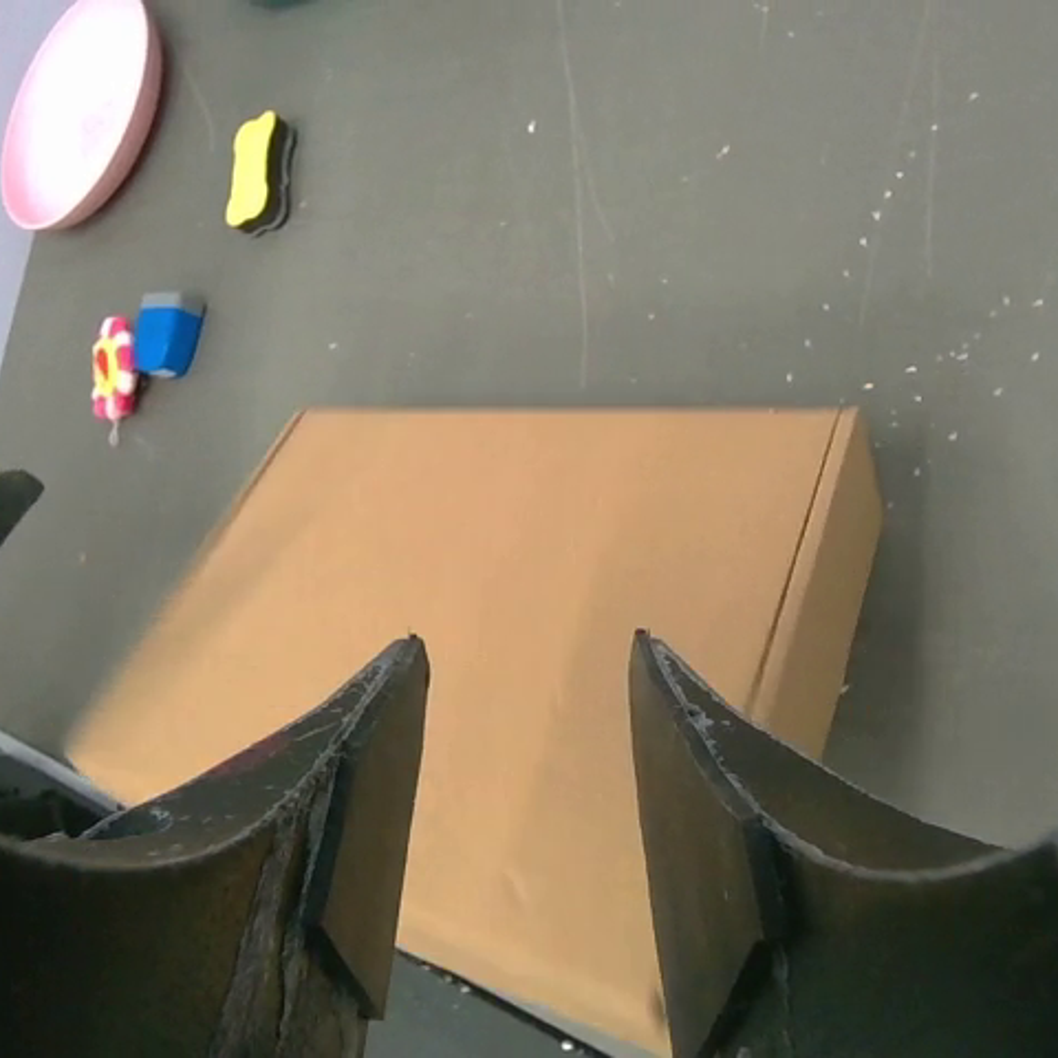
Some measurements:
Operator: Output the position of the yellow sponge relative to the camera: x, y, z in centimeters, axes x forward, y left, z up.
Robot: (52.1, 17.7, 19.9)
